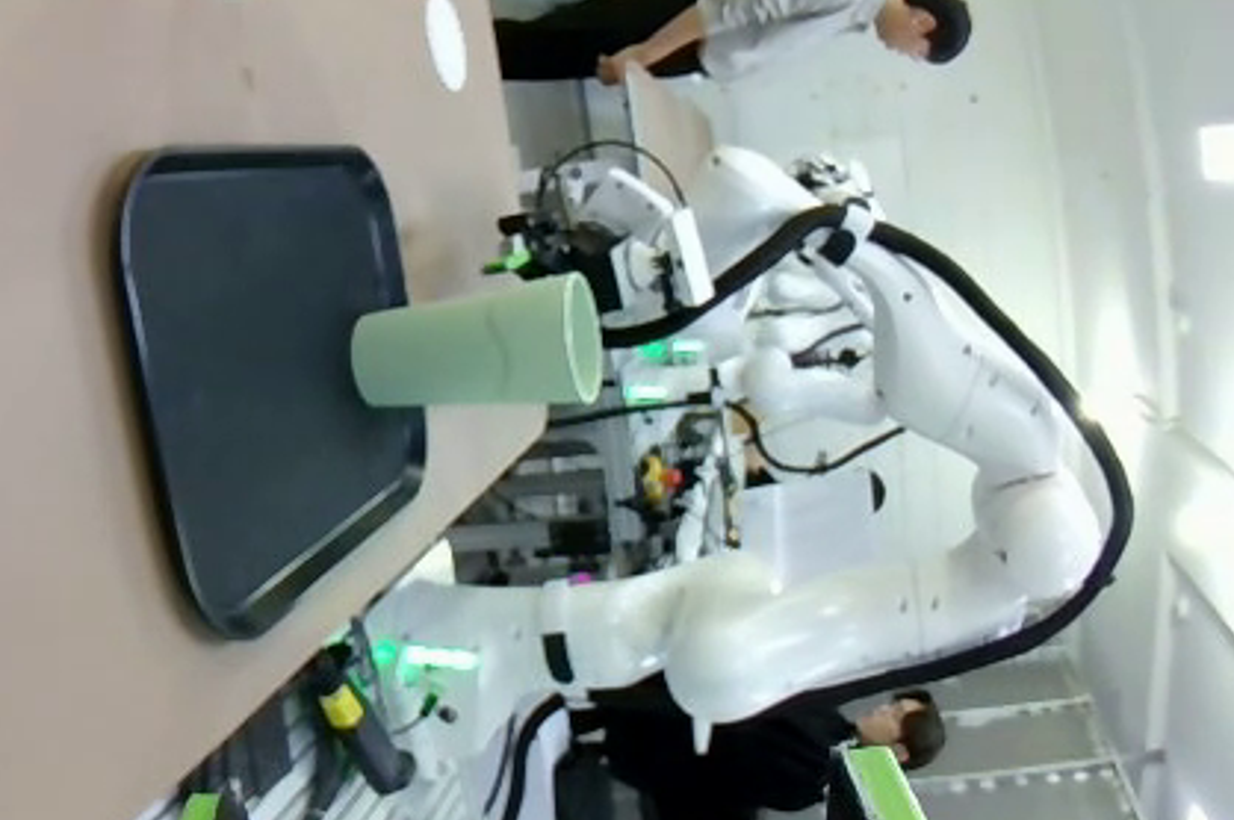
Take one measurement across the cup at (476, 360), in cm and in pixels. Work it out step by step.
True size ≈ 7.0 cm
Opposite edges: (475, 295), (477, 401)
Apparent size = √((477 − 475)² + (401 − 295)²) = 106 px
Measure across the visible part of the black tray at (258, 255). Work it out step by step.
True size ≈ 26.3 cm
Opposite edges: (239, 152), (311, 583)
Apparent size = √((311 − 239)² + (583 − 152)²) = 437 px
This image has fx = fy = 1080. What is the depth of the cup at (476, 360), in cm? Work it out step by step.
Depth = focal length × true size ÷ apparent size = 1080 × 7.0 ÷ 106 = 71.3 cm
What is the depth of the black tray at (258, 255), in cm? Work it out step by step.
Depth = focal length × true size ÷ apparent size = 1080 × 26.3 ÷ 437 = 65.0 cm
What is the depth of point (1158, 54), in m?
3.325
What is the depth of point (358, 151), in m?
0.747
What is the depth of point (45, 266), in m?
0.451
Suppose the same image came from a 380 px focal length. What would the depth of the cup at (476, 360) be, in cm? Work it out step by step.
Depth = focal length × true size ÷ apparent size = 380 × 7.0 ÷ 106 = 25.1 cm
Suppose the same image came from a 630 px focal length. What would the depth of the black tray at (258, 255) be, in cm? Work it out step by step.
Depth = focal length × true size ÷ apparent size = 630 × 26.3 ÷ 437 = 37.9 cm
